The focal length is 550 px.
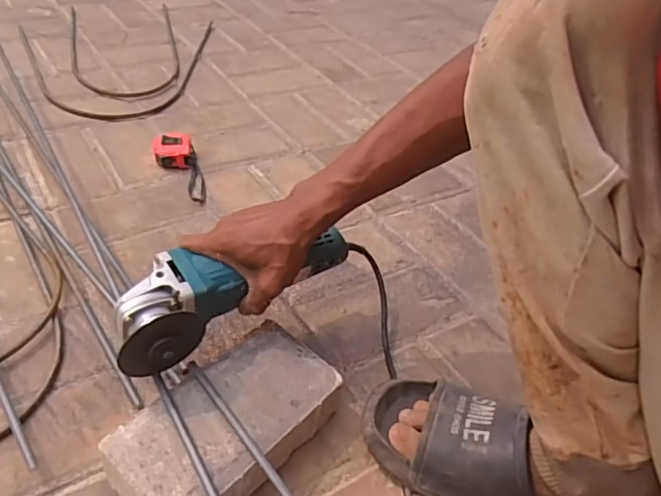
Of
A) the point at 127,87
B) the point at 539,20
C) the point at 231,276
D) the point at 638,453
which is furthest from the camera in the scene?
the point at 127,87

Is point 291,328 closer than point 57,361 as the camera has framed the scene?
No

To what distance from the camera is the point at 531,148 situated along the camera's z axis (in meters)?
0.297

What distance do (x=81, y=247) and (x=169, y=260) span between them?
26.7 cm

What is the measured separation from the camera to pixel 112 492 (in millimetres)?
457

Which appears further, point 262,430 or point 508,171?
point 262,430

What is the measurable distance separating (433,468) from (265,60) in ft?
3.289

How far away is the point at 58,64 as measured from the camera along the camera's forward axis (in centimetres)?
107.2

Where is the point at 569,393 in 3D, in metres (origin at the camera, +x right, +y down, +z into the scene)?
(0.171, 0.106, 0.416)

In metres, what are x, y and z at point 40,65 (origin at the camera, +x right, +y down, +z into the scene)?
(-0.581, -0.366, 1.058)

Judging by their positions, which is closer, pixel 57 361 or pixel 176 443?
pixel 176 443

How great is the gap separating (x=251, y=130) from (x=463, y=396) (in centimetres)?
63.1

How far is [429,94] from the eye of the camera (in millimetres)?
460

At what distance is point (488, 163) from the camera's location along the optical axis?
0.331m

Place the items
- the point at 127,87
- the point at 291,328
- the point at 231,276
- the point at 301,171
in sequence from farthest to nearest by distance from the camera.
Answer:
1. the point at 127,87
2. the point at 301,171
3. the point at 291,328
4. the point at 231,276

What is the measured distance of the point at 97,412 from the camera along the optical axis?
51.3 centimetres

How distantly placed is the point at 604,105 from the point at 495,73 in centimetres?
5.3

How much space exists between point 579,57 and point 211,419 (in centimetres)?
37.6

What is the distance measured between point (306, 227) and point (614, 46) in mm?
289

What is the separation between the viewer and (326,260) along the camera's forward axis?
0.572 meters

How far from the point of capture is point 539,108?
28.5 cm

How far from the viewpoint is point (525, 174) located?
308 millimetres

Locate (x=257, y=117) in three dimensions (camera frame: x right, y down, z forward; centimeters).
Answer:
(-13.8, -24.3, 102.1)
